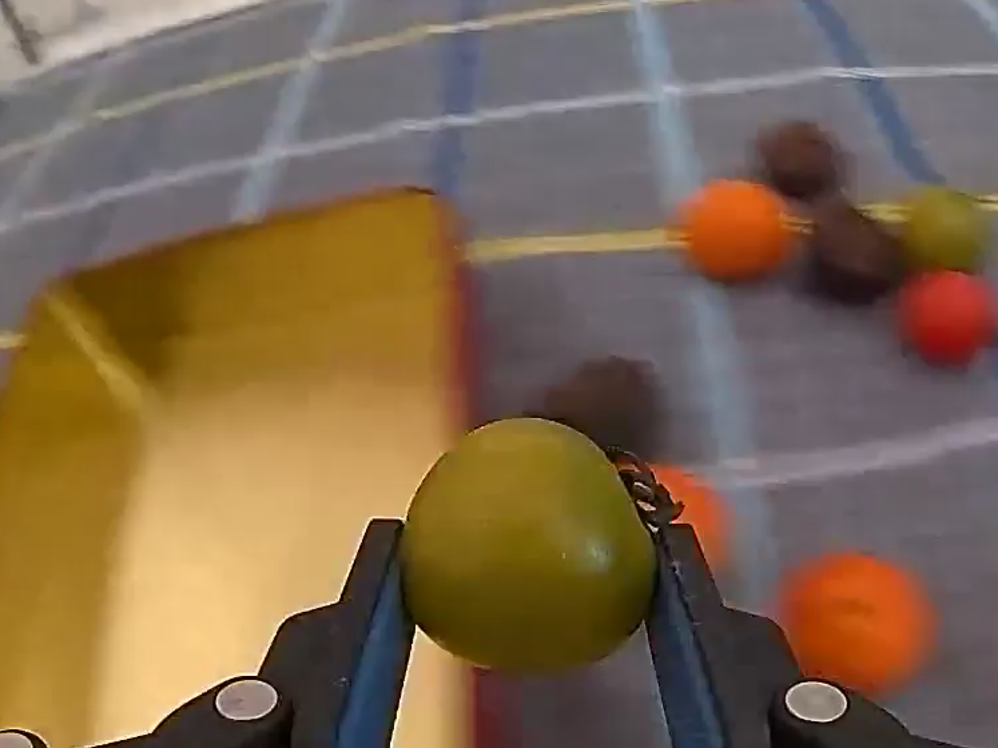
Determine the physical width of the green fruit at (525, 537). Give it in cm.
Best guess: 3.4 cm.
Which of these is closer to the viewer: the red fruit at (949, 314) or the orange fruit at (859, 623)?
That would be the orange fruit.
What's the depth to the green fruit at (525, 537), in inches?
It's roughly 4.0 in from the lens.
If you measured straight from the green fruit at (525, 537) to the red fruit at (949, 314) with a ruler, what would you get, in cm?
It comes to 19.0 cm.
